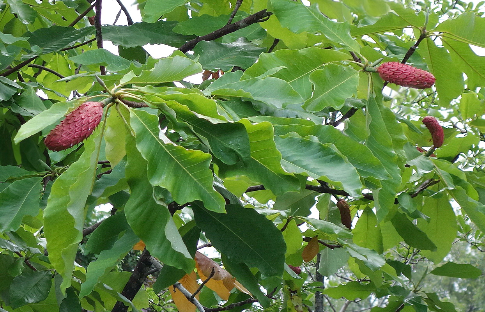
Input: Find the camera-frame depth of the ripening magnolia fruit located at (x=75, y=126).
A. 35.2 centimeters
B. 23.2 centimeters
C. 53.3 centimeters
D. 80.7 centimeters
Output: D
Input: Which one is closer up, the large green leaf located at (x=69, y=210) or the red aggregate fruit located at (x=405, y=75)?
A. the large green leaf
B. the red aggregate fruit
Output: A
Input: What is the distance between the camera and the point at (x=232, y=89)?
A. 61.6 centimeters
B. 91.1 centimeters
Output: B
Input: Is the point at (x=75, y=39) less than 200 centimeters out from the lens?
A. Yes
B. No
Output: A
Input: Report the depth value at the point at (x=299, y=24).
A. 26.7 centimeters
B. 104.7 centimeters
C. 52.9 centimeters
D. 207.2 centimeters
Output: B
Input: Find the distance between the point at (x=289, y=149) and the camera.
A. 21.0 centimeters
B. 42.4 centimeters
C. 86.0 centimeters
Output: C
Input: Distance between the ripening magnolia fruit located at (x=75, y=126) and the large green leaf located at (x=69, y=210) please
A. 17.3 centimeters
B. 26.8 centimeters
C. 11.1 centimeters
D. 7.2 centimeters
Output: C
